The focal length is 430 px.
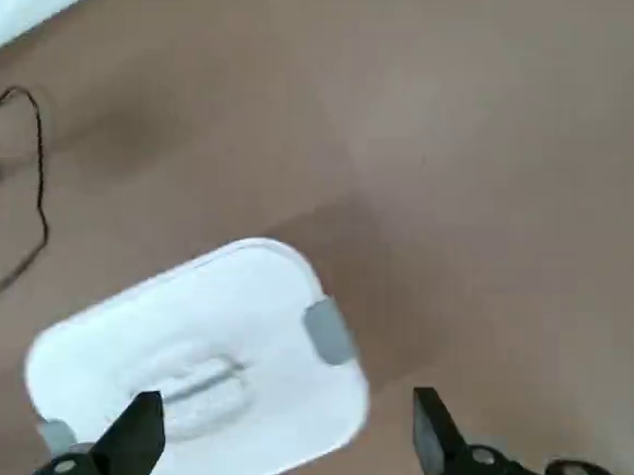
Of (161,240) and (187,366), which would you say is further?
(161,240)

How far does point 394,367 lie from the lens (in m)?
0.558

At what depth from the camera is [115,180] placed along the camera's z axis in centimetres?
56.1

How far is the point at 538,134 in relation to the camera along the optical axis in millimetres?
519

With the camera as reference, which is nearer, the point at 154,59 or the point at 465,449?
the point at 465,449

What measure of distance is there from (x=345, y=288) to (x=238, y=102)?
275 millimetres

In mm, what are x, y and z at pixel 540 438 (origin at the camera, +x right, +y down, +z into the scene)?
(295, 266, 553)

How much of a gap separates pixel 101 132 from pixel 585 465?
60.8cm

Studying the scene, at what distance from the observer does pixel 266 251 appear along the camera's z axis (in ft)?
1.324

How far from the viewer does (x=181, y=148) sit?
0.551 m

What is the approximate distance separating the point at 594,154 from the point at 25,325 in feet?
2.575

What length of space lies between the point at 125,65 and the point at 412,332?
1.667 ft

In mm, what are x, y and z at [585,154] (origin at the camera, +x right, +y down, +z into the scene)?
(328, -101, 517)

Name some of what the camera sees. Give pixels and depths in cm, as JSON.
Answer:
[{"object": "lid", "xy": [199, 373], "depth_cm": 42.8}]

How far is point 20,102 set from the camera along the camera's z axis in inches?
22.02

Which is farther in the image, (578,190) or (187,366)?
(578,190)

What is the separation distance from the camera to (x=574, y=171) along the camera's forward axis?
0.520 metres

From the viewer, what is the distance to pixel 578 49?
0.507m
